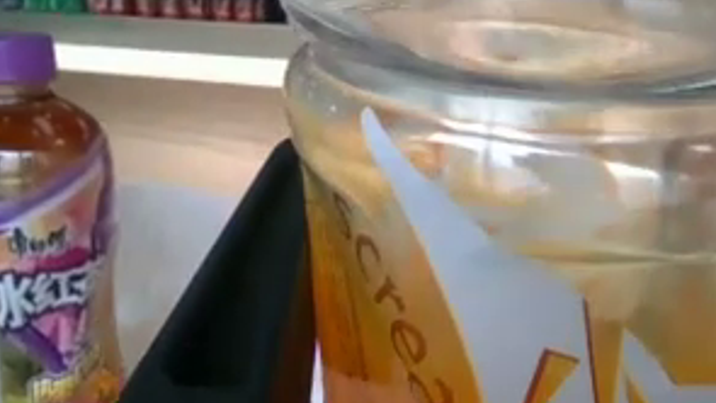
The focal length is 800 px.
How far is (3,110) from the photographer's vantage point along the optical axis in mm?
342

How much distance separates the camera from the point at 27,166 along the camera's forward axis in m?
0.334

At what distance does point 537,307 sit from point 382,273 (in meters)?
0.017

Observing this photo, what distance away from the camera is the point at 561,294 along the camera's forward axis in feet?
0.262

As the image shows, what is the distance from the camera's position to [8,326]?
35.2 cm

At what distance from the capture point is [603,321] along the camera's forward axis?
0.080 metres

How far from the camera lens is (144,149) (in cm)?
69.9

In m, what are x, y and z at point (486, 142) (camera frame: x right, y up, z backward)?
(0.013, 0.006, -0.077)

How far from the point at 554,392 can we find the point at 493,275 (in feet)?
0.050

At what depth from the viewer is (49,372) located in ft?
1.190

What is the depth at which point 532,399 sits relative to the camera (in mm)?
85

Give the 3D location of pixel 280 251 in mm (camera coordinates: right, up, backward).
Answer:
(-9, -6, -100)

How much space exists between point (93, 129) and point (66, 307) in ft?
0.248

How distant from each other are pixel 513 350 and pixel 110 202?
12.05 inches

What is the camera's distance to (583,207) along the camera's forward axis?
7.6cm

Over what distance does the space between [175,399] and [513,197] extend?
1.51 inches

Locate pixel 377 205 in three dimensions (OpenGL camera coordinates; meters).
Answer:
(0.002, 0.000, -0.084)

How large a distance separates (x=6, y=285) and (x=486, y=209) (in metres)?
0.307
